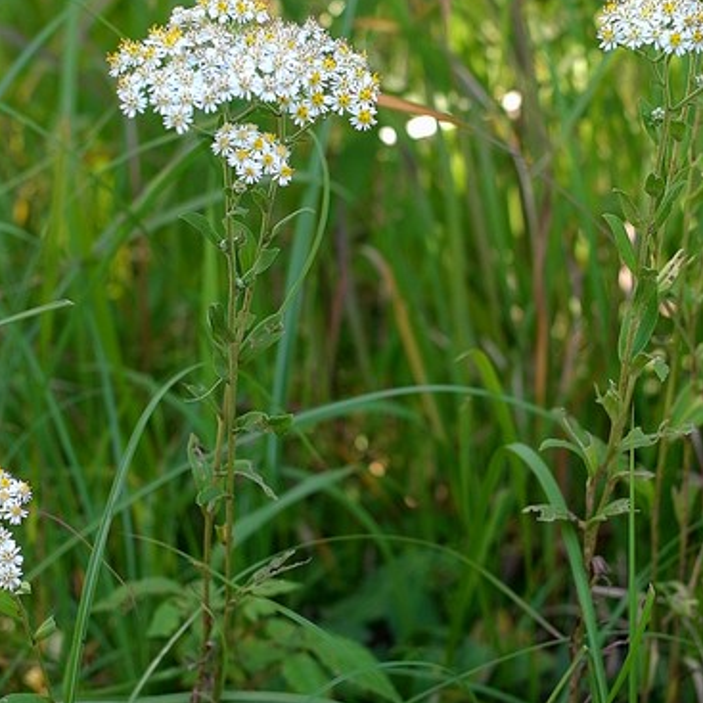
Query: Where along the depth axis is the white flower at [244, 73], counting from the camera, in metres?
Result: 0.767 metres
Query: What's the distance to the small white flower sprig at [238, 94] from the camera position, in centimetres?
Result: 76.8 centimetres
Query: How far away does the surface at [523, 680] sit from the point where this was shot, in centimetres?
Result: 101.4 centimetres
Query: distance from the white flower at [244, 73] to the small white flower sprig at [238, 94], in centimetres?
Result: 0.7 centimetres
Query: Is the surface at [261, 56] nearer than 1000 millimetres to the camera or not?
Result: yes
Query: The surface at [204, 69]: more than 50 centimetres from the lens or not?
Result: yes
